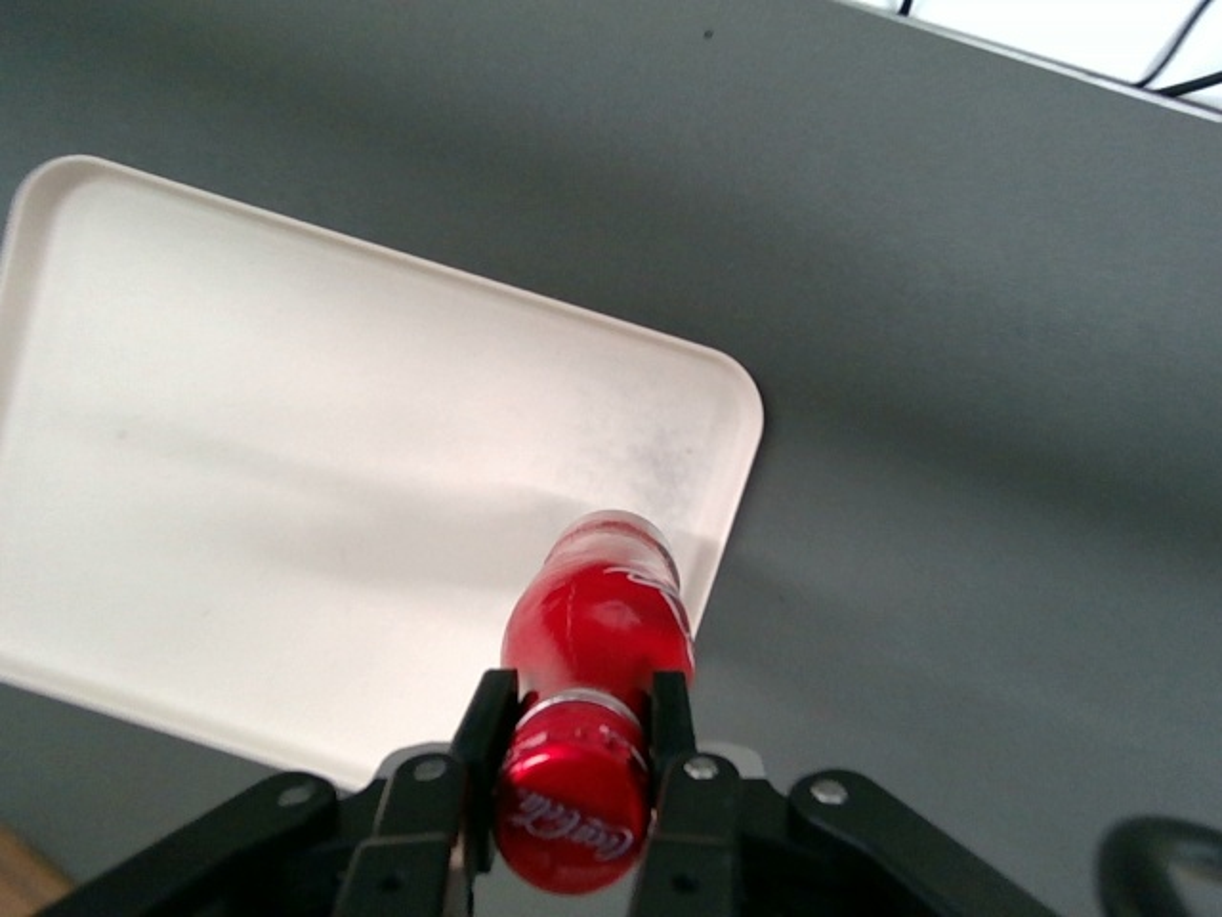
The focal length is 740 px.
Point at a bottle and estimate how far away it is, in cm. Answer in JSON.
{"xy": [596, 625], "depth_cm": 16.5}
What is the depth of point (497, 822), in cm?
11.9
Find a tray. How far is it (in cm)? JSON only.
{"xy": [298, 449], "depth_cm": 37.1}
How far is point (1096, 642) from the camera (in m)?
0.374
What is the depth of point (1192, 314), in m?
0.361
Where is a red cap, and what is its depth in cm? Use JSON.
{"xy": [575, 778], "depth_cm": 11.7}
